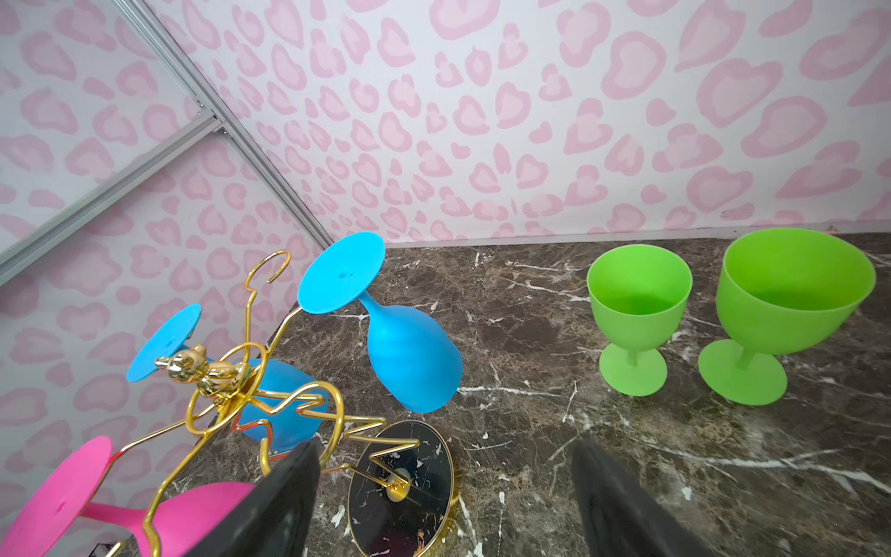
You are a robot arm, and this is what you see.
Drawing a vertical divider line midway between the green cup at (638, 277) and the thin blue disc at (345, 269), which side of it is the green cup on, left or right? -> Right.
Counting sideways only, which of the thin blue disc or the green cup sits farther from the right side of the frame? -> The thin blue disc.
